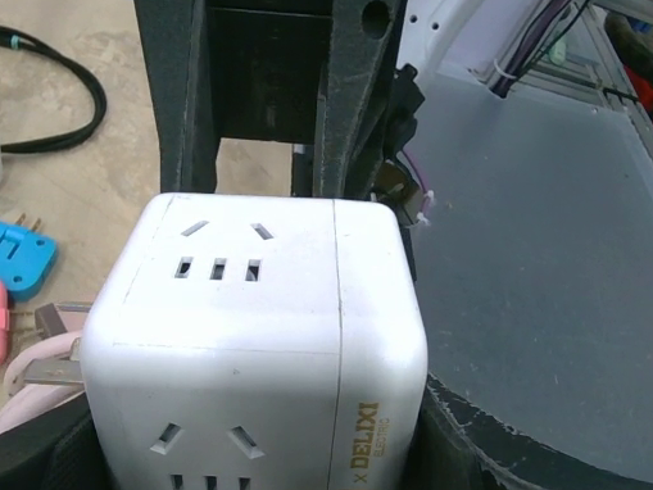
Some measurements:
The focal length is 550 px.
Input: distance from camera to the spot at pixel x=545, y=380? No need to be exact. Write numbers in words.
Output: Fifty-one centimetres.
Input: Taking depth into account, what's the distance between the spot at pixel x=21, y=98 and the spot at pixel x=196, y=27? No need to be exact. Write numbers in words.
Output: Forty-five centimetres.
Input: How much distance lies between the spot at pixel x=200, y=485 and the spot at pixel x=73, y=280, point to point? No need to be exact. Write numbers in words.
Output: Thirty-six centimetres.
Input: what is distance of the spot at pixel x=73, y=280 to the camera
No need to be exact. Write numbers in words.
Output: Forty-two centimetres.
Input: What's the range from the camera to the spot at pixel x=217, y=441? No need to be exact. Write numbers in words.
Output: Nine centimetres.
